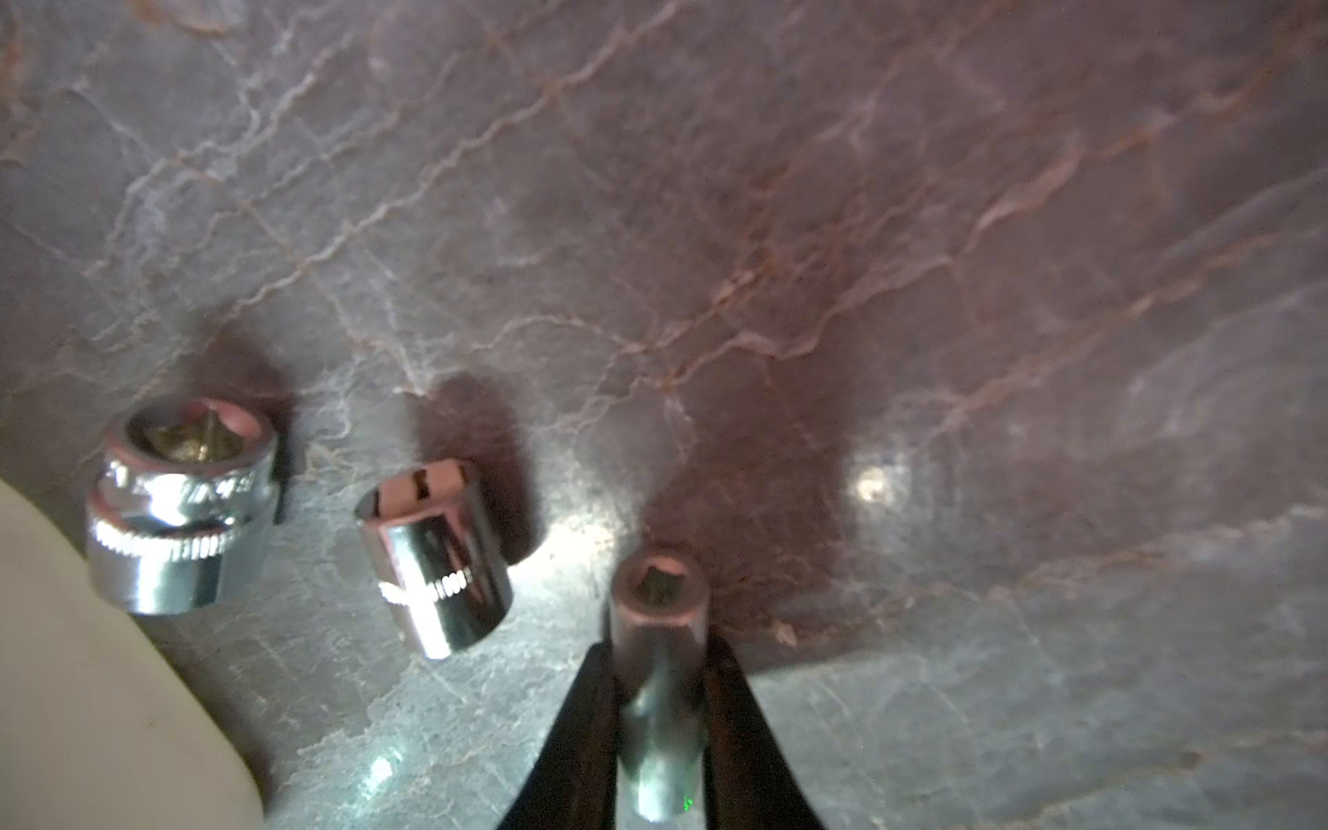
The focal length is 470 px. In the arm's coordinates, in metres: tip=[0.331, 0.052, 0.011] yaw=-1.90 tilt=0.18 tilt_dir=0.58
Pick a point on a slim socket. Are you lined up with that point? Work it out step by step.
Slim socket: pixel (660, 597)
Where the gripper would land: (658, 675)
Error right in the image ≈ 0.001 m
Error up in the image ≈ 0.025 m
Image right, in the arm's axes = (cos(yaw), sin(yaw)) = (cos(-1.90), sin(-1.90)) = (-0.323, -0.946)
Image up, in the arm's axes = (-sin(yaw), cos(yaw)) = (0.946, -0.323)
Move = error right · image right + error up · image up = 0.001 · (-0.323, -0.946) + 0.025 · (0.946, -0.323) = (0.023, -0.009) m
New position = tip + move = (0.331, 0.052) + (0.023, -0.009) = (0.354, 0.043) m
Length of the move = √(0.023² + (-0.009)²) = 0.025 m
Lined up (within 0.02 m)? 0.025 ≥ 0.02, so no
